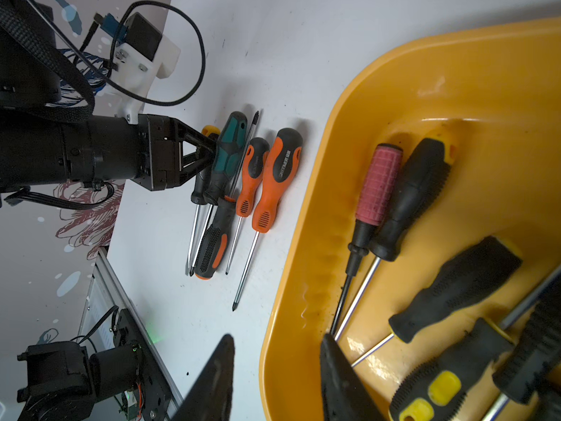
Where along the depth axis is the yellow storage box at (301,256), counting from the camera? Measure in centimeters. 16.4 centimeters
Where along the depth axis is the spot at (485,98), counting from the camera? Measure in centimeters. 14.5 centimeters
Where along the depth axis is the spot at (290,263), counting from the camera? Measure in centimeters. 15.9 centimeters
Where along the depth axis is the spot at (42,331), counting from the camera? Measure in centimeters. 53.8 centimeters
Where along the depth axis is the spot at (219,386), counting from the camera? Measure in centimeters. 7.3 centimeters
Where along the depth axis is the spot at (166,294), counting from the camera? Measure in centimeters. 36.9 centimeters
